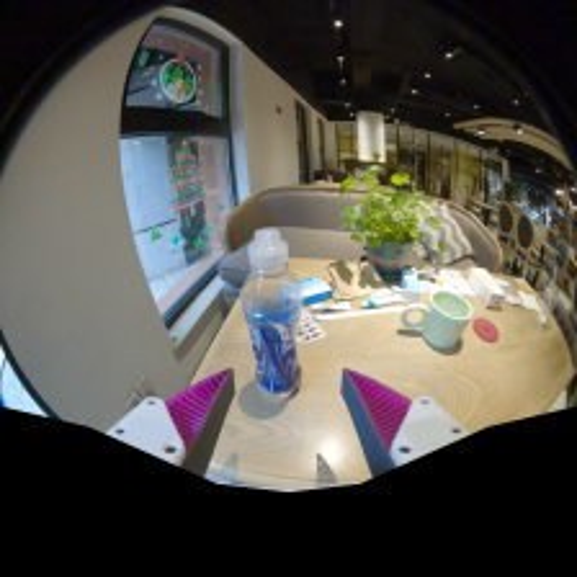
> I want to know how far the spot at (132, 336) is from the camera. (in millimeters) Tell me briefly.
Roughly 659 mm.
> distance from the spot at (132, 336) to the spot at (112, 379), in millimeters? Tell me briefly.
194 mm
> closer one? the spot at (112, 379) / the spot at (168, 302)
Tell me briefly.
The spot at (112, 379), I think.
> Looking at this photo, what's the depth of the spot at (287, 137), in millimeters? Answer in a sentence.
The spot at (287, 137) sits about 2588 mm away.
